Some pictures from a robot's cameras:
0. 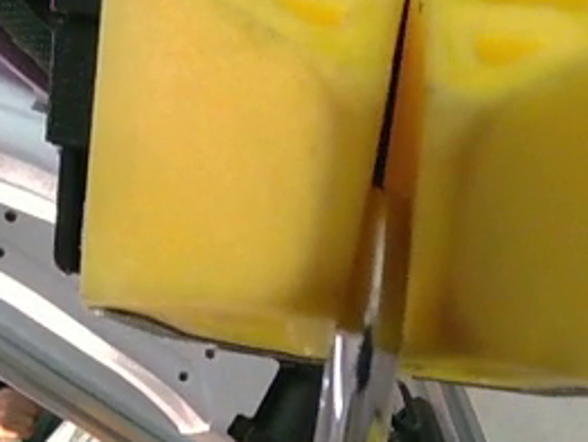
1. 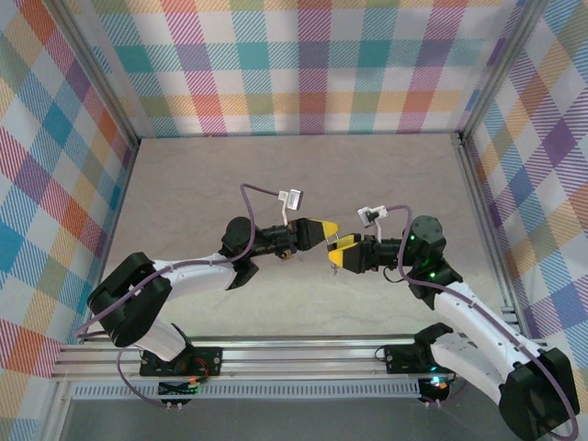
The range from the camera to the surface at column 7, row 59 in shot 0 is 25 cm.
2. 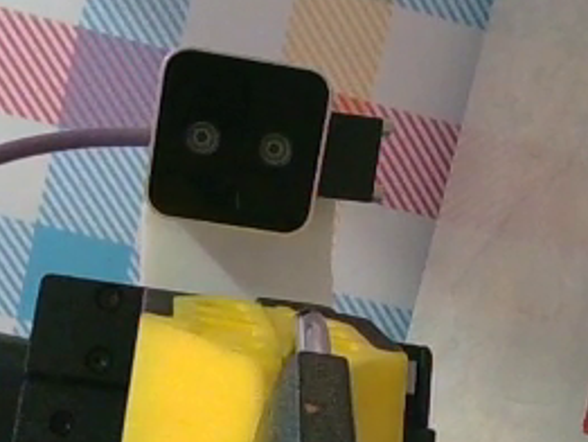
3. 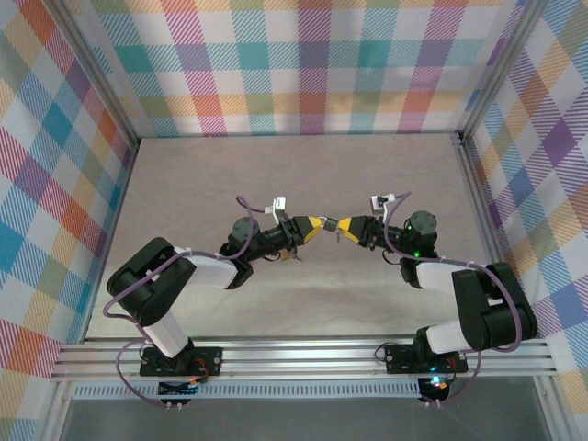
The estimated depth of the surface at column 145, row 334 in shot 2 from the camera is 15 cm.
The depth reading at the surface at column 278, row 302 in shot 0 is 6 cm.
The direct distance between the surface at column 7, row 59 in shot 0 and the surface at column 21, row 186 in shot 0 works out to 8 cm.
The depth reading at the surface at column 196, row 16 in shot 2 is 78 cm.
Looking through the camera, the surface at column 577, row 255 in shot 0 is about 6 cm away.
